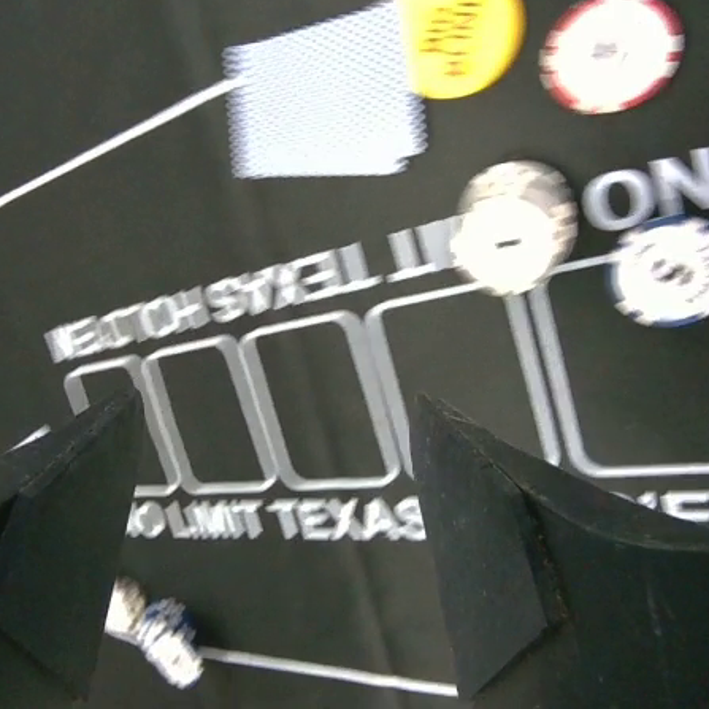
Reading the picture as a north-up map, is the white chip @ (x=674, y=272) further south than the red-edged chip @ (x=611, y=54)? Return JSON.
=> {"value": "yes"}
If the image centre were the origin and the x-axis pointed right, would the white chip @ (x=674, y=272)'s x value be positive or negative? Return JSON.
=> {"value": "positive"}
